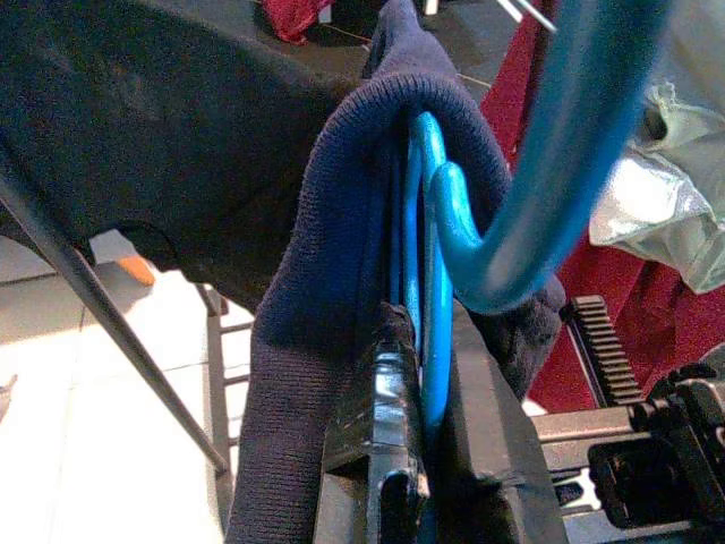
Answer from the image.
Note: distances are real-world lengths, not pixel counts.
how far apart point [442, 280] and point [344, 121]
Around 1.7 inches.
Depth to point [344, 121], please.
3.6 inches, roughly.
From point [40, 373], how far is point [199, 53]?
That's roughly 36.6 inches.
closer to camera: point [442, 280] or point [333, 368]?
Point [442, 280], I think.
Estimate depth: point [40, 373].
Roughly 33.9 inches.
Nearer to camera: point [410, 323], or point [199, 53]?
Going with point [410, 323].
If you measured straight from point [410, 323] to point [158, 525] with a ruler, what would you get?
It's about 30.8 inches.
